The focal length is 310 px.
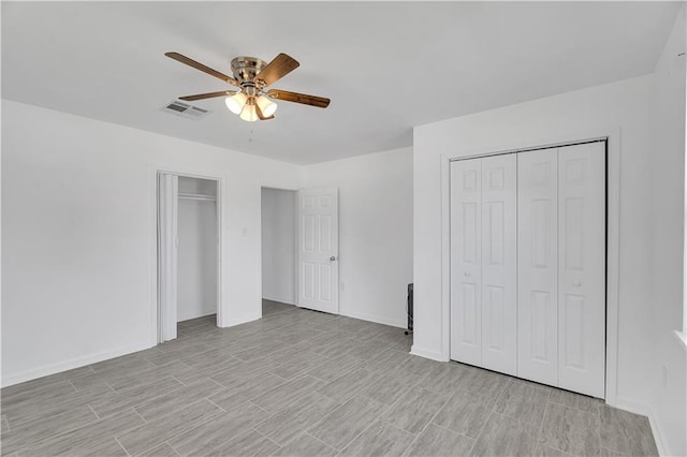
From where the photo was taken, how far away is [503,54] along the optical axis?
209 cm

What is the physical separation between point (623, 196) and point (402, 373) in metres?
2.39

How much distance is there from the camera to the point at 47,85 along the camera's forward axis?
2.53m

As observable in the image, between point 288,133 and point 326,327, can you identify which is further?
point 326,327

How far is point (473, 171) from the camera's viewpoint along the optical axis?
3.17 metres

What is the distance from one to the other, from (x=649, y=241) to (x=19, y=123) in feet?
17.7

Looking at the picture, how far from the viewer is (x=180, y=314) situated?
4910mm

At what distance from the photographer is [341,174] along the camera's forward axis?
17.2ft

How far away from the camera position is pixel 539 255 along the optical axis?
2814 mm

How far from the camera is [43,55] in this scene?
208 cm

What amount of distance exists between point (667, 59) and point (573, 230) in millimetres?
1277

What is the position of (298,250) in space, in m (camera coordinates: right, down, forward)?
(-0.80, 0.40, 5.68)

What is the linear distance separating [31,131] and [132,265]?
1578 mm

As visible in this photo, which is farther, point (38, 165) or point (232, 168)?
point (232, 168)

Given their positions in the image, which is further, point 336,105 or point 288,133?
point 288,133

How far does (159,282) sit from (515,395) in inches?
158

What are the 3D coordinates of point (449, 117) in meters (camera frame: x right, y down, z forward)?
(1.09, -1.15, 3.25)

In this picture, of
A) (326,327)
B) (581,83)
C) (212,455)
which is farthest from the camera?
(326,327)

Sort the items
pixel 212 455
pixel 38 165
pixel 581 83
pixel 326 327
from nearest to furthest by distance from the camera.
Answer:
1. pixel 212 455
2. pixel 581 83
3. pixel 38 165
4. pixel 326 327

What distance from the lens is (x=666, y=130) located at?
2.05 m

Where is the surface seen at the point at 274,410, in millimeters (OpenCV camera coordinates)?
(-542, 1423, 2457)

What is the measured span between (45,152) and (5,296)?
137 centimetres

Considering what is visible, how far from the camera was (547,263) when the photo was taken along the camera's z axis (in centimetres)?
277
